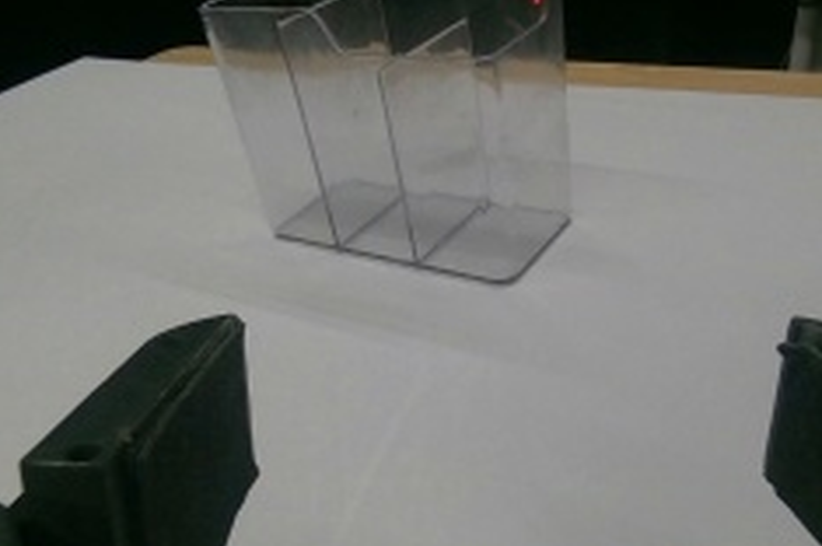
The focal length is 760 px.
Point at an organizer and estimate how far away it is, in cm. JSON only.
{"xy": [393, 61], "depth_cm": 24.9}
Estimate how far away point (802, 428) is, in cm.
9.4
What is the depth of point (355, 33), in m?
0.30
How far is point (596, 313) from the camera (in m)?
0.27
